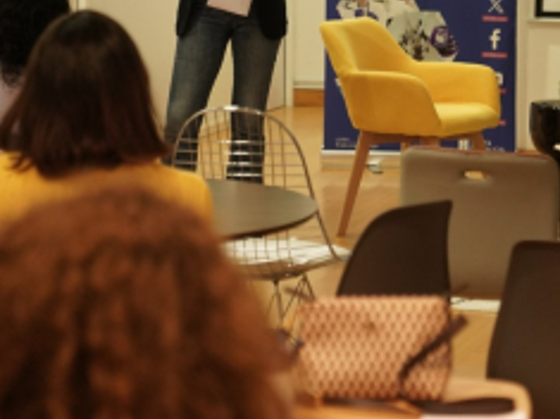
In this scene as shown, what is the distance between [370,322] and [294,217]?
1367 millimetres

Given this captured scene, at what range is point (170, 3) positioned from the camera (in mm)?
9602

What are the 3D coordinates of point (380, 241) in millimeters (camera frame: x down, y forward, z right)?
(73, 3546, 227)

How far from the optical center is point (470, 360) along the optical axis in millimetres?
5327

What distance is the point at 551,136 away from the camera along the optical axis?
6.41 m

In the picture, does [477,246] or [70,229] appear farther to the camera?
[477,246]

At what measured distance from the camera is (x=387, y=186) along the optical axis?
8.19m

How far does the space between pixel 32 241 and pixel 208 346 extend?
0.56 feet

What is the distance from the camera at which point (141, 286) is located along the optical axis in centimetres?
128

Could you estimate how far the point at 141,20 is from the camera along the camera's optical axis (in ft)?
30.4

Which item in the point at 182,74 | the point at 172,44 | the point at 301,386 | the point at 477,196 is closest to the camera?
the point at 301,386

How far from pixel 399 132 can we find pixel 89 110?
4179 mm

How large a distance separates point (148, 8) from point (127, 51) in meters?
6.46

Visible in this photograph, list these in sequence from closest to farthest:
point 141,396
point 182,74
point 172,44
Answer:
point 141,396 → point 182,74 → point 172,44

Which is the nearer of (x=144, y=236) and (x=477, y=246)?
(x=144, y=236)

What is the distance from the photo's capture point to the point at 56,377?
126 cm

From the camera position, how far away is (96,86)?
9.56 feet

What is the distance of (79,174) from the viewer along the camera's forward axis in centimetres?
294

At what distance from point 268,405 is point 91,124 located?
5.48ft

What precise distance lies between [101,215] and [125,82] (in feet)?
5.37

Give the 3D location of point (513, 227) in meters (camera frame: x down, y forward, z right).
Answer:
(0.05, 4.38, 0.66)

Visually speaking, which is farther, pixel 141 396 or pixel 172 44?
pixel 172 44

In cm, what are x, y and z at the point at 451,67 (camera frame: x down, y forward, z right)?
(-68, 747, 82)
